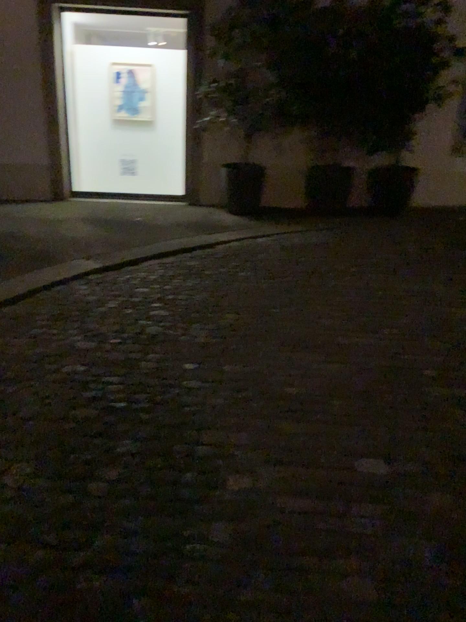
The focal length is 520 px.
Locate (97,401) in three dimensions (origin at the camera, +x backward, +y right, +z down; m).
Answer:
(-2.44, -0.64, 0.46)

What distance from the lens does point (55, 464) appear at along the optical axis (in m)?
2.03

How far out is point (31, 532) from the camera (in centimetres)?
171

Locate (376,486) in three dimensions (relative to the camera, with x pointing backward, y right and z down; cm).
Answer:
(-191, 53, 67)

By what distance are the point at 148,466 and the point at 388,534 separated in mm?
910

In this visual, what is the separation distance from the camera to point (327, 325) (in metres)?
3.26

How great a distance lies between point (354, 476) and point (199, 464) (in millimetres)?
598

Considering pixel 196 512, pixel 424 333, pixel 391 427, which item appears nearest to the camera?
pixel 196 512

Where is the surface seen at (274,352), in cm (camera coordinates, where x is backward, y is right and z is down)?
(-292, 24, 27)

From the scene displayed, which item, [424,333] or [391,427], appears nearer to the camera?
[391,427]

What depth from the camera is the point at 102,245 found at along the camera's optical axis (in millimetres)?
4910

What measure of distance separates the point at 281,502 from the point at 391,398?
91 centimetres

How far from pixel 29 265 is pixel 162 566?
10.7ft

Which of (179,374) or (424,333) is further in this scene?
(424,333)

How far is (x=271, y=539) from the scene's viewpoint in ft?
5.50

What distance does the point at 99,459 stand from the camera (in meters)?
2.05

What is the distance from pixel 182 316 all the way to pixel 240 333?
0.46 metres

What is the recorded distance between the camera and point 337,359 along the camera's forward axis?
112 inches

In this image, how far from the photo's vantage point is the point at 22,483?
1931mm

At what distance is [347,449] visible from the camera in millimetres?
2107

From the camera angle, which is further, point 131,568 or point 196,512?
point 196,512

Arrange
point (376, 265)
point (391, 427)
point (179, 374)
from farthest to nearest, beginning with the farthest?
point (376, 265) > point (179, 374) > point (391, 427)

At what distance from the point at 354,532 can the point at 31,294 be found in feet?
9.33
